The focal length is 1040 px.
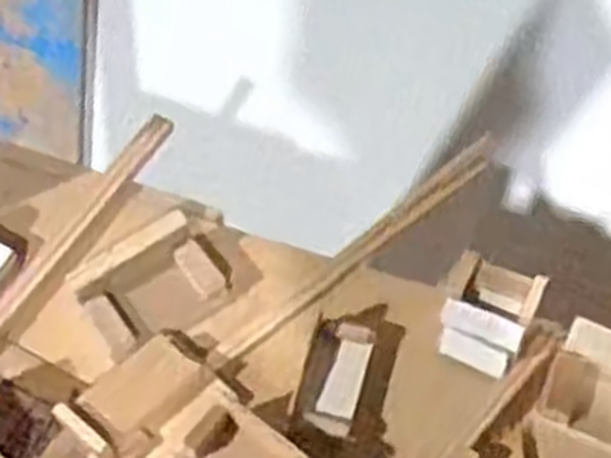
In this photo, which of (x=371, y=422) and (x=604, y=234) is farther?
(x=604, y=234)

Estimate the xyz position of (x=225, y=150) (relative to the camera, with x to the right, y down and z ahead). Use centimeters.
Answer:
(-10.4, -10.3, 136.2)

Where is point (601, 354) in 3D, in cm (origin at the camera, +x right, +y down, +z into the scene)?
(19.3, 8.2, 67.7)

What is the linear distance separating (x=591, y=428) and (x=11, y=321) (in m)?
0.40

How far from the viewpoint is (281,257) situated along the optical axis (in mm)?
767

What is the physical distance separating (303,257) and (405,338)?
10.0cm

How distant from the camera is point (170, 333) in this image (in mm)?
718

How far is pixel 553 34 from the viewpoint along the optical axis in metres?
1.19

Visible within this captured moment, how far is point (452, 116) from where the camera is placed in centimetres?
128.3

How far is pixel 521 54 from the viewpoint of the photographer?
3.927ft

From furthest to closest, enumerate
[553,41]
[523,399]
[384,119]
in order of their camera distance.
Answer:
[384,119]
[553,41]
[523,399]

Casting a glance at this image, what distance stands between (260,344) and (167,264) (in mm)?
86

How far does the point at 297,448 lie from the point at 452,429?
0.344ft

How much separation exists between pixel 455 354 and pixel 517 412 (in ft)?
0.18

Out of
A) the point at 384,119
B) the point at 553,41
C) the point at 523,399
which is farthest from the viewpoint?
the point at 384,119

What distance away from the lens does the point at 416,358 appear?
727mm

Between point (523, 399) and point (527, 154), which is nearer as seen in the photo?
point (523, 399)

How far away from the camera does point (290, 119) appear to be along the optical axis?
1.34 m

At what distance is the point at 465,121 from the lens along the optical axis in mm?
1243

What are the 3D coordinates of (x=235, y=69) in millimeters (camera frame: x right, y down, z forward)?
(-89, -205, 1332)

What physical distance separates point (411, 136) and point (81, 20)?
457 millimetres

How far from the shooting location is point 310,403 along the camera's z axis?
692mm
